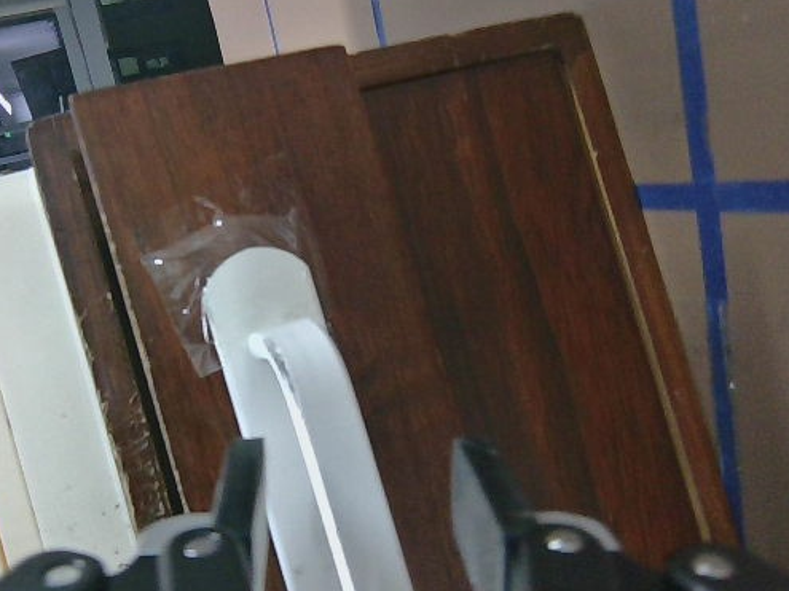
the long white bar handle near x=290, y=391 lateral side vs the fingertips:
left
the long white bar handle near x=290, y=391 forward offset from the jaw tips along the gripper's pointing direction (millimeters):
9
